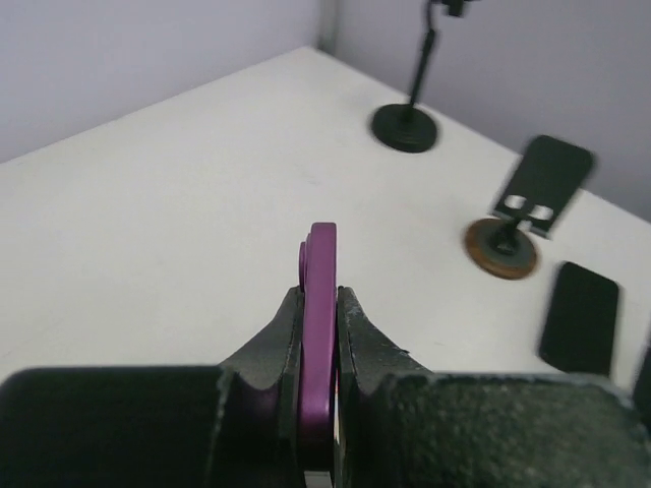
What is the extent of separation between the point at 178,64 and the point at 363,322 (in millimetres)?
618

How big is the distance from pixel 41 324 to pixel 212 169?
262 millimetres

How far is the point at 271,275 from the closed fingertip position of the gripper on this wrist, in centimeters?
28.3

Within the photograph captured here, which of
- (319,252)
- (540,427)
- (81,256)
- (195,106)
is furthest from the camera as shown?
(195,106)

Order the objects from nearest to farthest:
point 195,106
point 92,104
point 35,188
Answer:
1. point 35,188
2. point 92,104
3. point 195,106

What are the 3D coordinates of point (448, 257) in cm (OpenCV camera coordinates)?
(14.0, 0.9, 46.6)

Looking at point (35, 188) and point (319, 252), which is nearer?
point (319, 252)

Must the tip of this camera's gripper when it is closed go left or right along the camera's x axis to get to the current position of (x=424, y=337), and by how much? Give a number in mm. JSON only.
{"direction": "right", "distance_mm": 98}

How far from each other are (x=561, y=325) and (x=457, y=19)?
0.493 metres

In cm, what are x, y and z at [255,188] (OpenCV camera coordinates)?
(-9.2, -7.9, 50.8)

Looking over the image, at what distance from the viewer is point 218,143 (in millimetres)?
558

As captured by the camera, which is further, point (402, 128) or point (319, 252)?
point (402, 128)

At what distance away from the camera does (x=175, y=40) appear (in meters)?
0.569

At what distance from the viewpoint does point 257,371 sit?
0.243ft

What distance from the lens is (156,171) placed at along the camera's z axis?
0.511 m

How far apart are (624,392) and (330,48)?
0.750 meters

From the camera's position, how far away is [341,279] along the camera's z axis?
43.2 cm

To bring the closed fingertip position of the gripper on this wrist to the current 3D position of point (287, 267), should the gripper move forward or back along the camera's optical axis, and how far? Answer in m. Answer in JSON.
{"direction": "forward", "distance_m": 0.285}

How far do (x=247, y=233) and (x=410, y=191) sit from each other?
0.223 meters

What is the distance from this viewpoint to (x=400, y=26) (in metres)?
0.696

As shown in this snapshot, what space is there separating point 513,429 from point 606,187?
0.726 metres

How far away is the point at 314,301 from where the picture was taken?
4.16 inches

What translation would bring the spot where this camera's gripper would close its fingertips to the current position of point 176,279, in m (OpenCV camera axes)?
(-0.155, 0.012, 0.262)

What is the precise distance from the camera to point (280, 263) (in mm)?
436

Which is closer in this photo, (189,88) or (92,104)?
(92,104)

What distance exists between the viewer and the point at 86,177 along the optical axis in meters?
0.492

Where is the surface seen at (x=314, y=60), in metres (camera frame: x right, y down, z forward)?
(-0.024, -0.355, 0.742)
